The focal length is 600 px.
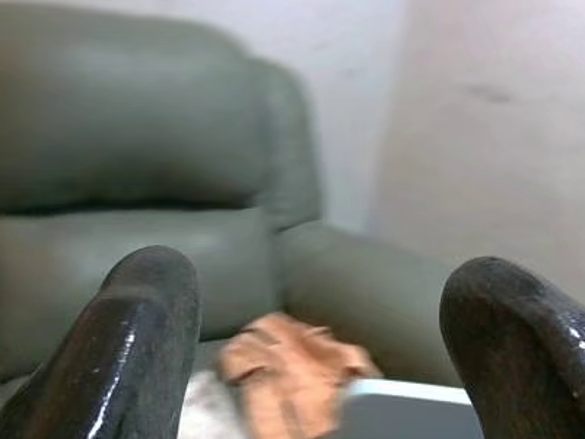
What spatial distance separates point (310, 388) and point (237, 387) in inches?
4.30

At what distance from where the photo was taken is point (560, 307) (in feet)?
0.247

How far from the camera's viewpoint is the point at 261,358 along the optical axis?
909 mm

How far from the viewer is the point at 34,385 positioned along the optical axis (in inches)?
2.51

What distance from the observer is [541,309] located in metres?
0.075

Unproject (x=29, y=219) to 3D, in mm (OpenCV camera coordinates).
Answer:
(-412, 0, 921)

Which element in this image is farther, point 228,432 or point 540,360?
point 228,432

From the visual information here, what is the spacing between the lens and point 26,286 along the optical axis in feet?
2.908

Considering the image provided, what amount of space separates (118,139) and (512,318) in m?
0.935

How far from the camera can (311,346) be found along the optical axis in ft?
3.110

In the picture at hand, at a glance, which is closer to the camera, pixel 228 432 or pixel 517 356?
pixel 517 356

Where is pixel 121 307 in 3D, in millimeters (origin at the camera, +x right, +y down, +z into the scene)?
(-21, 11, 73)

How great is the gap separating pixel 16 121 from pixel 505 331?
3.059 feet

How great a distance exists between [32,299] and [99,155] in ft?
0.807

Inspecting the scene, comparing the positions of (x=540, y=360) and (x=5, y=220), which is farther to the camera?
(x=5, y=220)

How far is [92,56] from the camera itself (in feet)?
3.070

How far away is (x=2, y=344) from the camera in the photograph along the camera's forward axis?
875 mm

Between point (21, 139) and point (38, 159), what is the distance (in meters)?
0.039

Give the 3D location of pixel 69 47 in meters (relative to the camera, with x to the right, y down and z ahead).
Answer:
(-0.349, -0.269, 0.922)

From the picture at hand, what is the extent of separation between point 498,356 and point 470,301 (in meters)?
0.013

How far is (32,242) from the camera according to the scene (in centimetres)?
90.6
